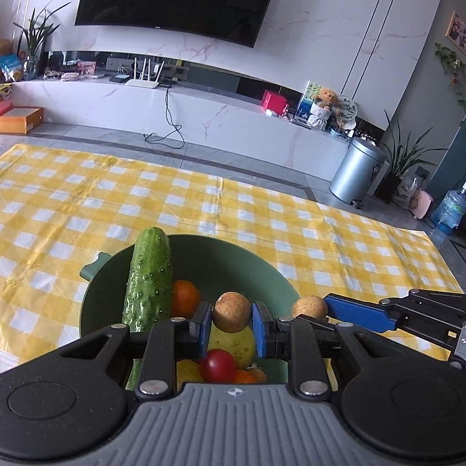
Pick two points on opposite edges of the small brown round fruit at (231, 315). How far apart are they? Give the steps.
Actual size: about 2.3 cm
Endpoints: (226, 332), (238, 293)
Size in pixels = sqrt((238 - 226)^2 + (332 - 293)^2) = 41 px
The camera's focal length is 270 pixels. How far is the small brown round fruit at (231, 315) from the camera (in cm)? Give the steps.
Distance = focal length * actual size / size in pixels = 270 * 2.3 / 41 = 15.1 cm
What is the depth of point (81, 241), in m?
0.321
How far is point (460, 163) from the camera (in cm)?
187.4
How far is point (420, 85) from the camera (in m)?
1.487
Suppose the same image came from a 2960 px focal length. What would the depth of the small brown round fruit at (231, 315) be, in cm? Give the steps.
Distance = focal length * actual size / size in pixels = 2960 * 2.3 / 41 = 166.0 cm
